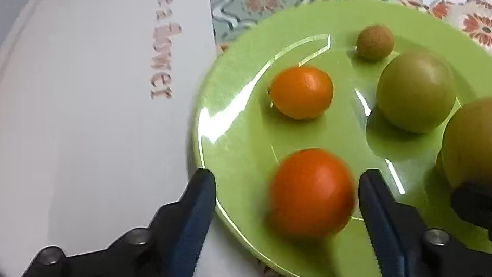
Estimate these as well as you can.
If the image is read out row by row starting from the top, is the green apple reached after the small brown fruit seen at x=375, y=42?
Answer: yes
Moving your eyes downward from the top of the picture, which do you hit first: the small brown fruit seen at x=375, y=42 or the green apple?
Answer: the small brown fruit
